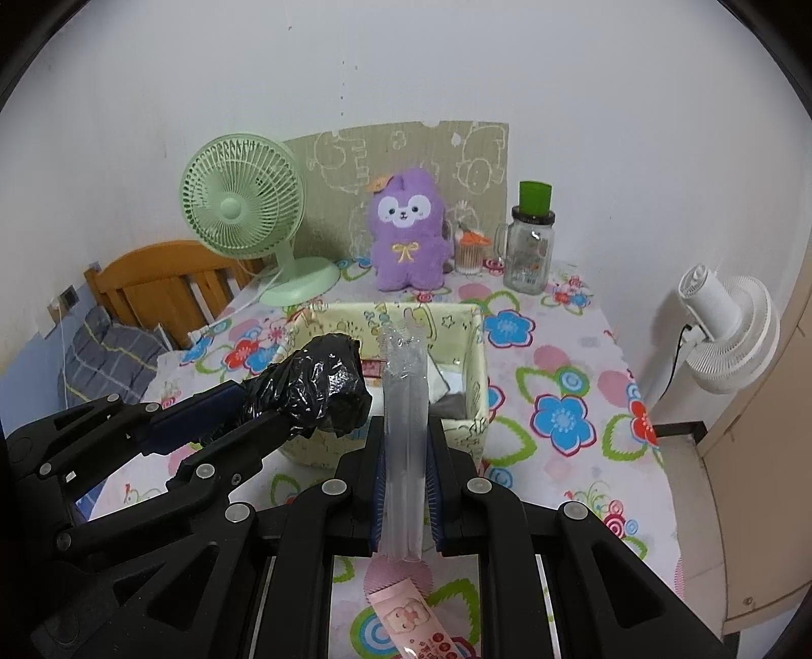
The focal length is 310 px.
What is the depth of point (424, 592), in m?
0.20
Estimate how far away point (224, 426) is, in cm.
12.4
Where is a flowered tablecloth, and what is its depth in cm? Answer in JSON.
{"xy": [559, 355], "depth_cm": 38.6}
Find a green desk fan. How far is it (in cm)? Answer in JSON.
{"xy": [244, 208], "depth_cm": 37.7}
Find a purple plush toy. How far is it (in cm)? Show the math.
Location: (406, 233)
Edge pixels: (371, 232), (443, 227)
Size in the image = sqrt((443 - 371)**2 + (232 - 227)**2) = 72 px
Actual size ~ 12.4 cm
Distance = focal length * actual size / size in the image = 310 * 12.4 / 72 = 53.4 cm
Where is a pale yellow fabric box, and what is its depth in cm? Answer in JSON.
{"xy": [477, 355], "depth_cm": 26.5}
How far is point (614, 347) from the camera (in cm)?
38.4
